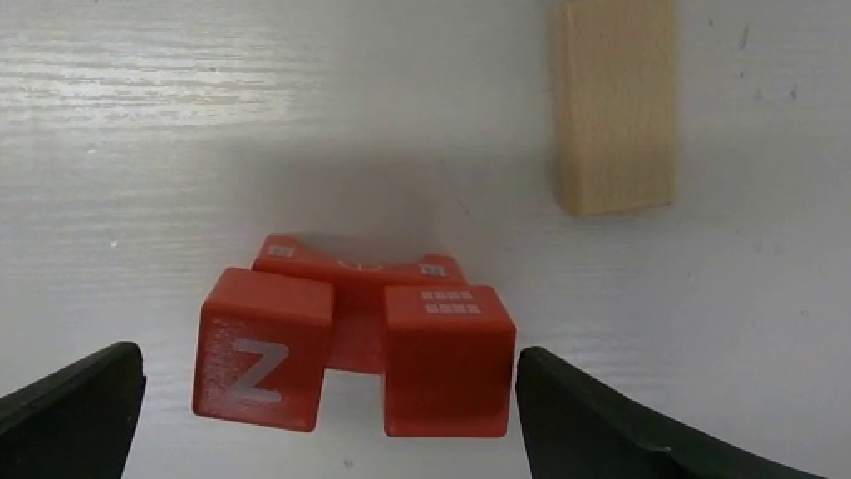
If you cut out the pale tan block at (612, 39) and the red-orange block at (265, 323) and pasted them in a row keeping their left-to-right order, which would be leftmost, the pale tan block at (612, 39) or the red-orange block at (265, 323)?
the red-orange block

If y increases upward from the bottom of the image, is the y of the pale tan block at (612, 39) minus the y of the red-orange block at (265, 323) negative or positive?
positive

